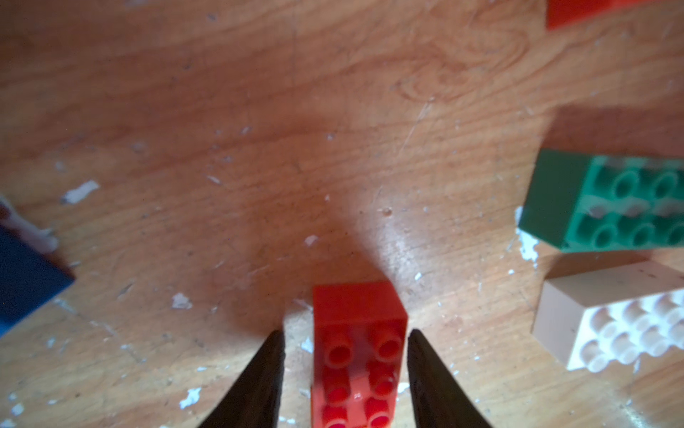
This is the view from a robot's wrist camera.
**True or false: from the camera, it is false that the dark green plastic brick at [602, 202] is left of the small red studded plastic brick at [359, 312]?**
true

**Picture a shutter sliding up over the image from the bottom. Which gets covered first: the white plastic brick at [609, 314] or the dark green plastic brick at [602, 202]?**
the white plastic brick

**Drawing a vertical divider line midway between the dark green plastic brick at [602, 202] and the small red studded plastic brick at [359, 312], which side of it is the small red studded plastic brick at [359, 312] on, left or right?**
left

